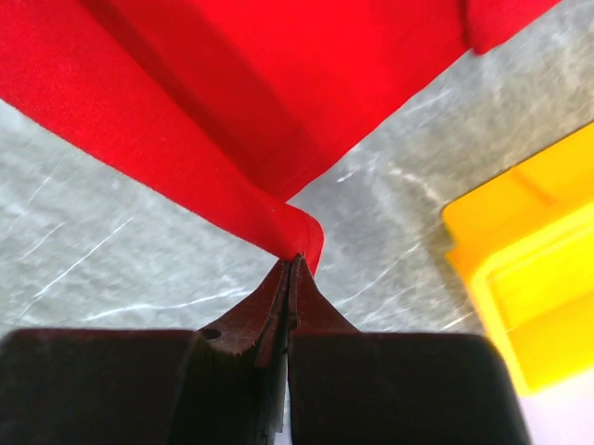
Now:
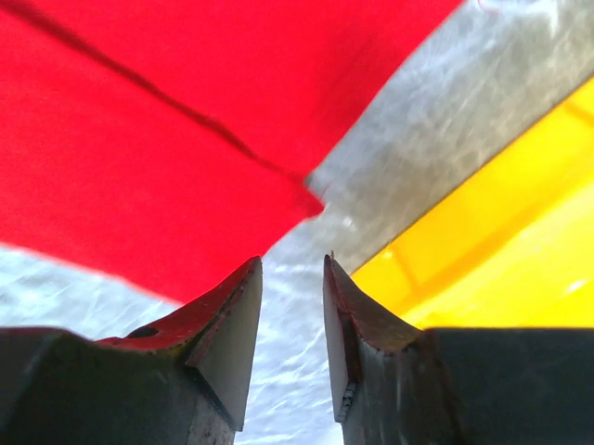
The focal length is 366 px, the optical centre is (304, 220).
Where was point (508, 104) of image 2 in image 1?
out of view
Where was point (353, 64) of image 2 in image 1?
out of view
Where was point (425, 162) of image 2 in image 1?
[575, 85]
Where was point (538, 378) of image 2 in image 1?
on the gripper
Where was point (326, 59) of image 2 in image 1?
out of view
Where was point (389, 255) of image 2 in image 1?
[505, 181]
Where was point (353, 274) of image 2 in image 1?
[454, 202]
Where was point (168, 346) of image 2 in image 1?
on the gripper
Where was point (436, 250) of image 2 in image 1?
[575, 172]
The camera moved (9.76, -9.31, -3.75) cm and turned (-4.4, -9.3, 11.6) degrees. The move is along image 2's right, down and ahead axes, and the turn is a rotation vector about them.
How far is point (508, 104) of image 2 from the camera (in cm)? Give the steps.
Same point in image 1: out of view, so can't triangulate
Depth by eye ~ 20.0 cm
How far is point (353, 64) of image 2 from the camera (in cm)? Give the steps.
Same point in image 1: out of view, so can't triangulate
Depth by eye ~ 16.3 cm
